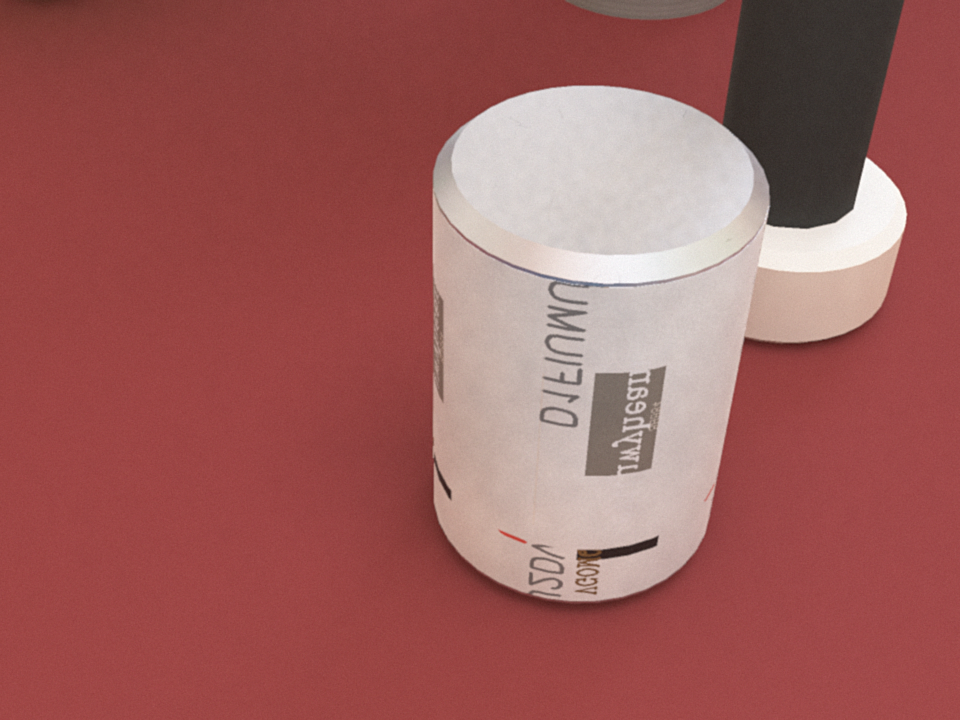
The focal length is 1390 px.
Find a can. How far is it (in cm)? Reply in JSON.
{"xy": [587, 335], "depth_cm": 28.8}
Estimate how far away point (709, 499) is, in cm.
35.2
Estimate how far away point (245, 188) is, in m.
0.485
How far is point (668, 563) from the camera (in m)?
0.348
